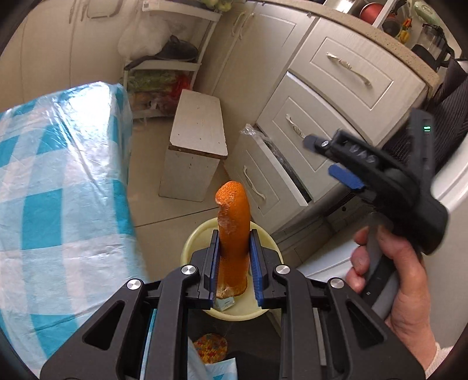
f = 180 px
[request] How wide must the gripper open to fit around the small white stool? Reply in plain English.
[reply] 16.1 cm wide.
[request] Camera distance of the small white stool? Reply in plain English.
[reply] 46.7 cm from the camera.
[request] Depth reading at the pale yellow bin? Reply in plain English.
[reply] It's about 33.2 cm away.
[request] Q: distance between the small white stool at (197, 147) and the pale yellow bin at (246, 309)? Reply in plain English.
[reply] They're about 41.8 cm apart.
